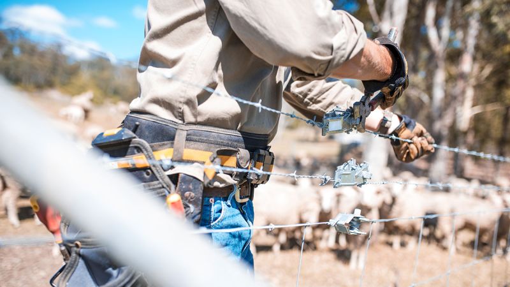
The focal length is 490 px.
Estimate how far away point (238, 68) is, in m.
1.04
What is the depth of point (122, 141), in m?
0.97
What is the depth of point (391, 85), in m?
1.09
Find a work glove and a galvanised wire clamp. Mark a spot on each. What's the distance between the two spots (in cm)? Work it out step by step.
Work glove: at (394, 79), depth ≈ 108.9 cm
Galvanised wire clamp: at (349, 222), depth ≈ 114.4 cm
Gap across the image ≈ 33.9 cm
Depth gap = 114.4 − 108.9 = 5.5 cm
Distance = √(gap across the image² + depth gap²) = √(33.9² + 5.5²) = 34.3 cm
